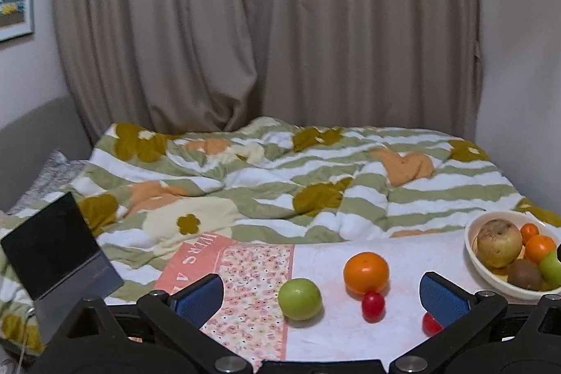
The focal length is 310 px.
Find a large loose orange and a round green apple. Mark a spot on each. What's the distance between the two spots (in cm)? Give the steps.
Large loose orange: at (365, 274), depth ≈ 36.8 cm
Round green apple: at (300, 298), depth ≈ 33.8 cm
Offset across the image ≈ 8.1 cm
Depth offset = 36.8 − 33.8 = 3.0 cm
Distance = √(offset across the image² + depth offset²) = √(8.1² + 3.0²) = 8.6 cm
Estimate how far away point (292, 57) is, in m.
1.316
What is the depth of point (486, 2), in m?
1.048
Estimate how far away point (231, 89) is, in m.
1.259
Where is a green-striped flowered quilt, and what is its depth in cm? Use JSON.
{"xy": [280, 183], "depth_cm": 95.9}
